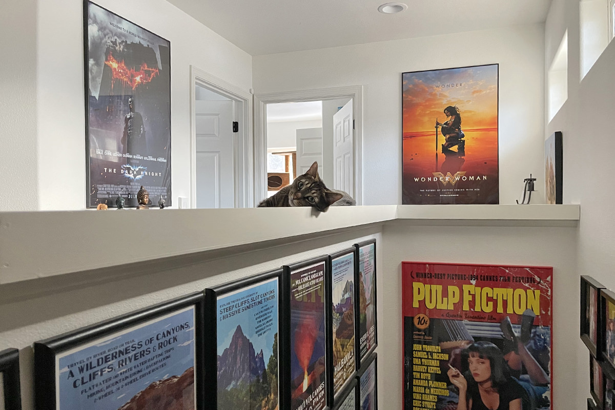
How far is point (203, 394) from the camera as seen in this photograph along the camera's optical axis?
0.94m

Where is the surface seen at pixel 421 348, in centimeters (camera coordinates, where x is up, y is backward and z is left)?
(-76, -233, -60)

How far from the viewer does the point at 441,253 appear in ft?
7.59

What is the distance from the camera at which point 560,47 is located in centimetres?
267

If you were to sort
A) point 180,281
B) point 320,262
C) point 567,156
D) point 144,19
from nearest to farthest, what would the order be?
point 180,281, point 320,262, point 567,156, point 144,19

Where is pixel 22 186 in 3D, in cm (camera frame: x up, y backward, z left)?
(8, -198, 128)

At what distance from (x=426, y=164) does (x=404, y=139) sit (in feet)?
0.92

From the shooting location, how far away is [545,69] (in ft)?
11.0

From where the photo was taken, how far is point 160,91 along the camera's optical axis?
289 centimetres

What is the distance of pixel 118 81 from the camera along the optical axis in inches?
99.2

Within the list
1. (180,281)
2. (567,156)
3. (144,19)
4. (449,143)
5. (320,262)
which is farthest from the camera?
(449,143)

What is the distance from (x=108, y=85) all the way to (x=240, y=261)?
1.82 m

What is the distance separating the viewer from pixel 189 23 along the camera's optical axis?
3.26 m

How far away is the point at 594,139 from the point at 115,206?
234cm

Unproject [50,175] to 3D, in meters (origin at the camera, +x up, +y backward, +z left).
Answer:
(0.14, -2.12, 1.24)

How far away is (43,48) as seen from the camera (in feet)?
6.89

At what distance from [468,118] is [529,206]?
1.71 m

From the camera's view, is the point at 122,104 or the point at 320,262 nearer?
the point at 320,262

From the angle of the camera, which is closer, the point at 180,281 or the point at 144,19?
the point at 180,281

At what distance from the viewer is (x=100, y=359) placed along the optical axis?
0.68 meters

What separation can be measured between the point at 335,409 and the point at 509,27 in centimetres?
322

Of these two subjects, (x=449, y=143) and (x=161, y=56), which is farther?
(x=449, y=143)

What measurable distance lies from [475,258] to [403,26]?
6.89 ft
